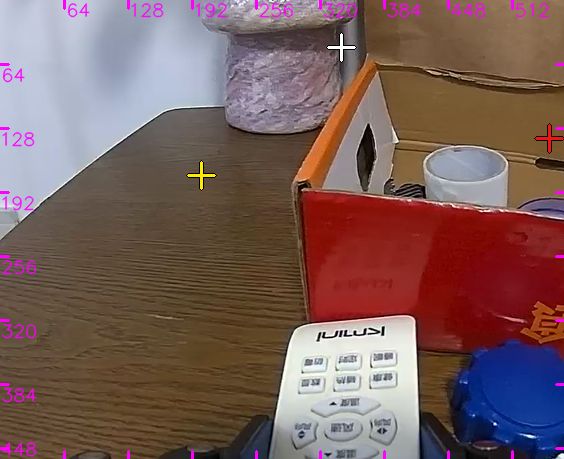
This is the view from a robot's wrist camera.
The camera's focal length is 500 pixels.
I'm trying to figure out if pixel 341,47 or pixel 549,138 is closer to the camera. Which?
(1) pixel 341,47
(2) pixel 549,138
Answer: (2)
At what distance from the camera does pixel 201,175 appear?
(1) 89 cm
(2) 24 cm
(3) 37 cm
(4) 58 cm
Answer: (3)
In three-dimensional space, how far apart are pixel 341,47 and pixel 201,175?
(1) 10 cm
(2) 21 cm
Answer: (2)
